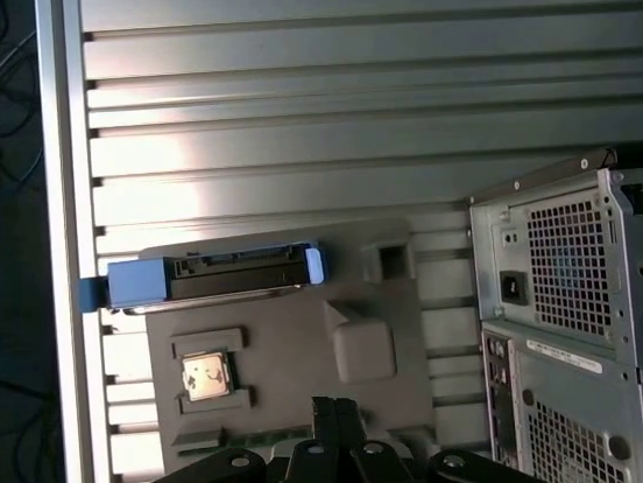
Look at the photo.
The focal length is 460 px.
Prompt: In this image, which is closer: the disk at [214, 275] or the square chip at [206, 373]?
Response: The disk.

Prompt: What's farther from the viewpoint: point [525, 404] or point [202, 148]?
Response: Point [202, 148].

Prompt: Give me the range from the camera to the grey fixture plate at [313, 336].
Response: About 36.8 cm.

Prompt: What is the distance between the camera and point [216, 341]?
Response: About 35.4 cm.

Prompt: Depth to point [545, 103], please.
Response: About 39.5 cm.

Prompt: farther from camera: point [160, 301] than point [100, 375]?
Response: No.

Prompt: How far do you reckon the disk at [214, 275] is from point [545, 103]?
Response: About 32.7 cm.

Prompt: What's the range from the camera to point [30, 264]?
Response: About 116.3 cm.

